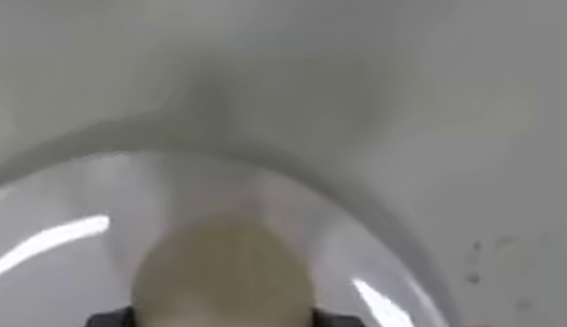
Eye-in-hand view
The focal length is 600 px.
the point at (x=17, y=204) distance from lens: 255 millimetres
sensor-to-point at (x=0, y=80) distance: 280 millimetres
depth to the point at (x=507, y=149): 357 millimetres
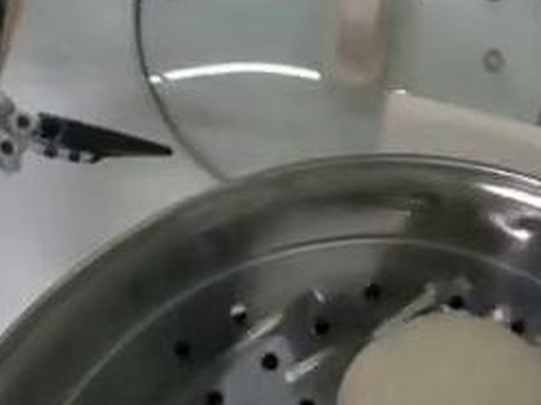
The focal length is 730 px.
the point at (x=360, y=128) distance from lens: 467 millimetres
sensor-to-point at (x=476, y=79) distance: 478 millimetres
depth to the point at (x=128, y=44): 496 millimetres
